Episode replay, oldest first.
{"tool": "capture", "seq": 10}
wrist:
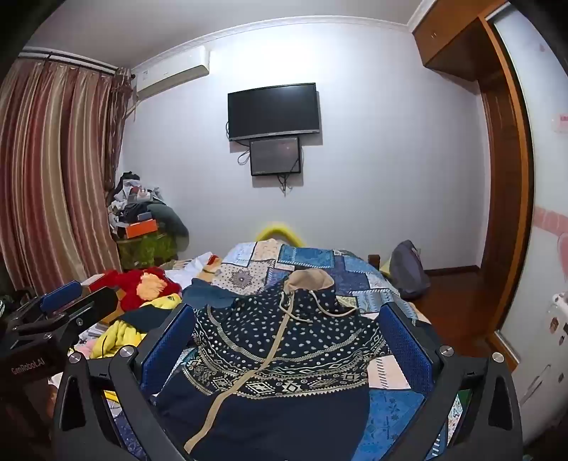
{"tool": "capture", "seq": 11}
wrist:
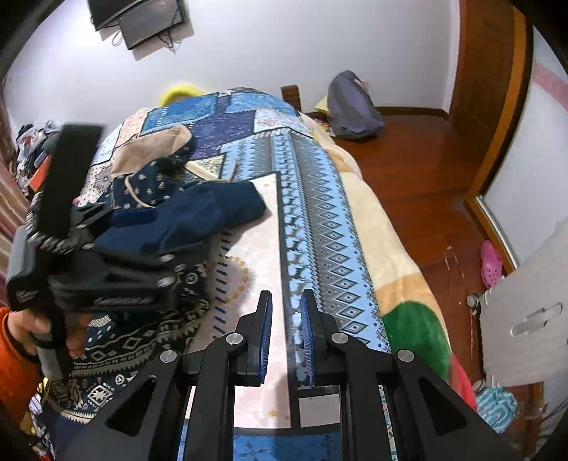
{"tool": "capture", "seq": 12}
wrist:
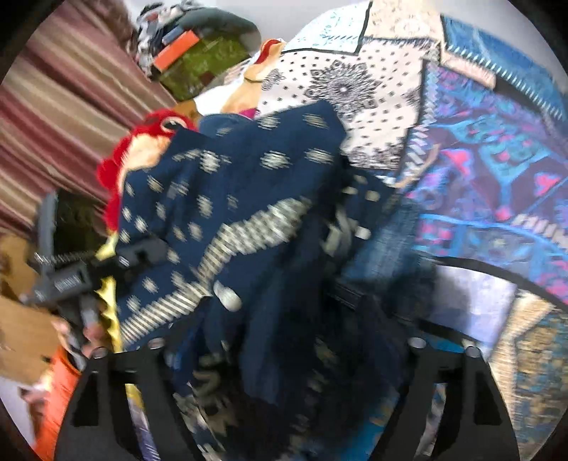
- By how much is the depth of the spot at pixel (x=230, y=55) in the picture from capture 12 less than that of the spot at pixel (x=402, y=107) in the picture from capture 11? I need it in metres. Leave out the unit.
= 0.30
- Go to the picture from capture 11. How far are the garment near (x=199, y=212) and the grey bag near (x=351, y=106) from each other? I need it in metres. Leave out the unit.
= 1.27
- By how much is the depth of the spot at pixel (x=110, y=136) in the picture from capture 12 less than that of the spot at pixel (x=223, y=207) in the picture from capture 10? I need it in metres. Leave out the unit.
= 0.81
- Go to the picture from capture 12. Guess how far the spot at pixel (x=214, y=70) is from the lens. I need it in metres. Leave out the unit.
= 1.01
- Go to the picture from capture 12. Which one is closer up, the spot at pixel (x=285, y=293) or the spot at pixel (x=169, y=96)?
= spot at pixel (x=285, y=293)
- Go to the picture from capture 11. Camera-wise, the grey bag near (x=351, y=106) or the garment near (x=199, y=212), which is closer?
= garment
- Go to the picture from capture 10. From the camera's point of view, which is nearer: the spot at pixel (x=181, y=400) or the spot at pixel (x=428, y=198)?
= spot at pixel (x=181, y=400)
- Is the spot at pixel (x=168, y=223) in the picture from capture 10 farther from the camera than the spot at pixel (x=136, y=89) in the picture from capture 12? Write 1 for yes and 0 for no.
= 1
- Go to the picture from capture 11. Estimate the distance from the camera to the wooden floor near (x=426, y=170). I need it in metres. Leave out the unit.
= 1.02
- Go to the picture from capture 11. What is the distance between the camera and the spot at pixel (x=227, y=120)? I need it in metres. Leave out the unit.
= 0.45
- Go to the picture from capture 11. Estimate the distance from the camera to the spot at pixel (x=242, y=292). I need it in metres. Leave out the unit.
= 0.20
